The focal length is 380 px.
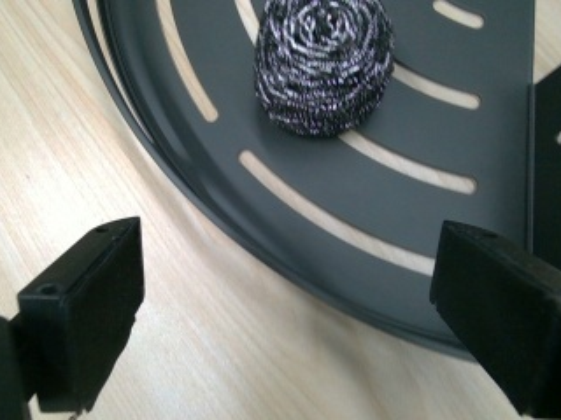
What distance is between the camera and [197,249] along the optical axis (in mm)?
176

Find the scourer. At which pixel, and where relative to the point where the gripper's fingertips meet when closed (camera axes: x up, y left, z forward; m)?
(323, 67), offset (0.063, -0.016, 0.033)

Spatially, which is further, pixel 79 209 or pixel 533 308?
pixel 79 209

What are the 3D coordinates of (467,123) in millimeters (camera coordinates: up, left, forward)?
(40, -85, 181)

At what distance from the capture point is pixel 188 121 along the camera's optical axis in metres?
0.18

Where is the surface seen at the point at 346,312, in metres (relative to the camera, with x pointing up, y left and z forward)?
(-0.036, -0.023, 0.136)

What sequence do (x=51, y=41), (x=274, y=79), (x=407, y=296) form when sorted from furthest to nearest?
(x=51, y=41) → (x=407, y=296) → (x=274, y=79)

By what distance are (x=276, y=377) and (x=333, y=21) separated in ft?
0.49

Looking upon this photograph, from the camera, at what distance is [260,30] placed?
154mm

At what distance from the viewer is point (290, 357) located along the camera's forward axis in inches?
6.66

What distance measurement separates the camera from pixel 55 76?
18.9 cm

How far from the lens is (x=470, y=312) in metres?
0.09

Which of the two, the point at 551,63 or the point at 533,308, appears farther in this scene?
the point at 551,63

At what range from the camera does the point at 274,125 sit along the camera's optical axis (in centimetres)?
18.2

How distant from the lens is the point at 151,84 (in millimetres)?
185

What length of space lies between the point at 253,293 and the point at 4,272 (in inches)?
4.86

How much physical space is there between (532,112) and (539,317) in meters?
0.14

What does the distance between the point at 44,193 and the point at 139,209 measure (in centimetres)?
5.0
